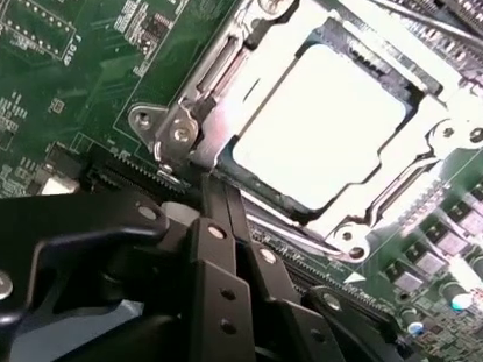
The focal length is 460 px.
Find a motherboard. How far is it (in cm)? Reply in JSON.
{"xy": [18, 70], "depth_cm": 14.3}
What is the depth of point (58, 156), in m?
0.143
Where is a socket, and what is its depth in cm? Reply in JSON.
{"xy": [333, 115], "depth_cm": 13.9}
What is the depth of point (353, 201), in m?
0.156
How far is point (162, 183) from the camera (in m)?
0.162
